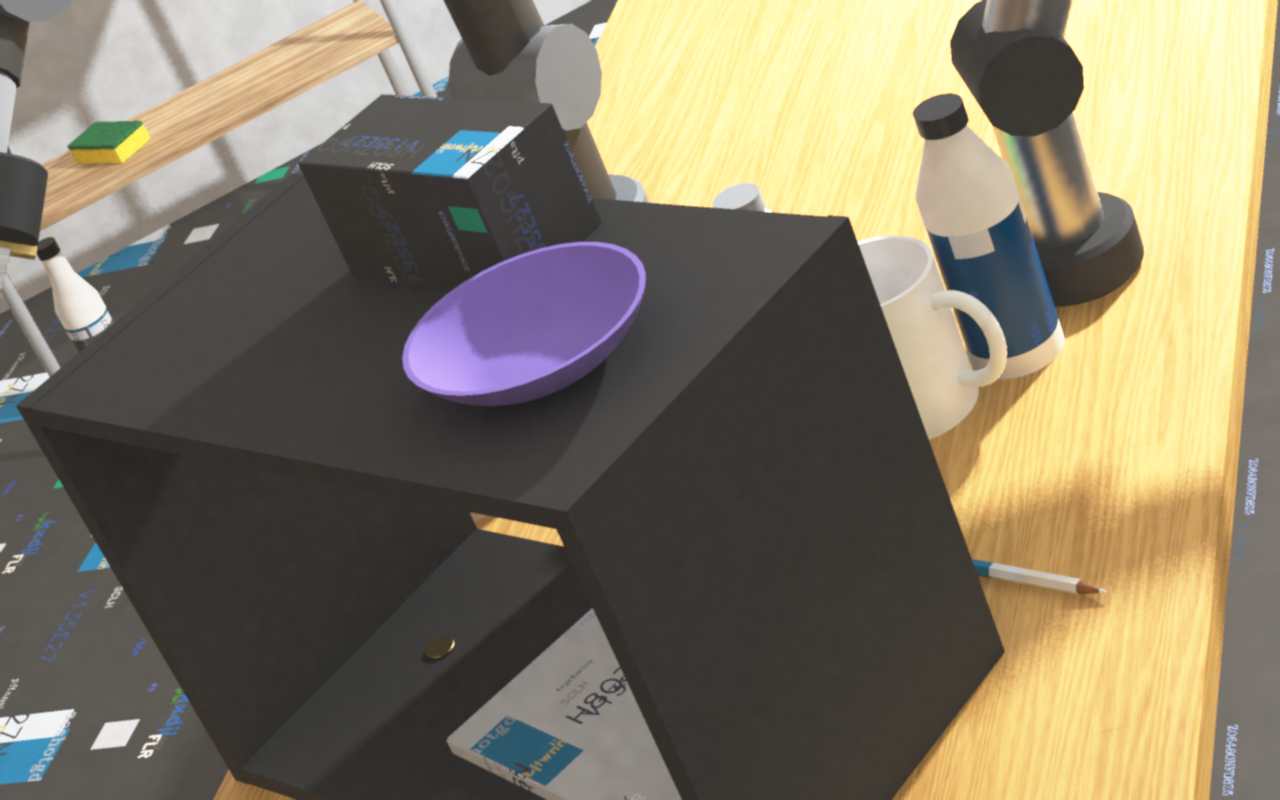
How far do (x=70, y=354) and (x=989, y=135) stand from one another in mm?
2053

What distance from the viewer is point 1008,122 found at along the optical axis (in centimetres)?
151.1

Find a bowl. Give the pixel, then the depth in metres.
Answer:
(527, 325), 1.209 metres

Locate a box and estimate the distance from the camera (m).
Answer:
[447, 187], 1.221 m

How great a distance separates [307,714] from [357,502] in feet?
0.419

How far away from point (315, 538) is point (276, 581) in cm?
3.6

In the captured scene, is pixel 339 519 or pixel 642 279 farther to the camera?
pixel 339 519

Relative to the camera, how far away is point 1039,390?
1.517m

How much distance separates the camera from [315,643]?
1498mm

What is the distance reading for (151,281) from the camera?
3662 mm

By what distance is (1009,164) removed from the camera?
5.099 feet

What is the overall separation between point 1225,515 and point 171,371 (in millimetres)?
568

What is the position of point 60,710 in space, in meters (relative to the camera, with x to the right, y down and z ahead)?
(-0.641, 0.343, 2.821)

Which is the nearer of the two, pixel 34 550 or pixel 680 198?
pixel 680 198

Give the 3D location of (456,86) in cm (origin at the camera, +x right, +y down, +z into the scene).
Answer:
(-12.8, -21.9, 178.0)

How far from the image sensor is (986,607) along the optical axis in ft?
4.317

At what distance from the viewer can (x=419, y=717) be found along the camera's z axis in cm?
144.6

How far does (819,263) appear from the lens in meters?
1.182

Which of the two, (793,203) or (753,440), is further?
(793,203)
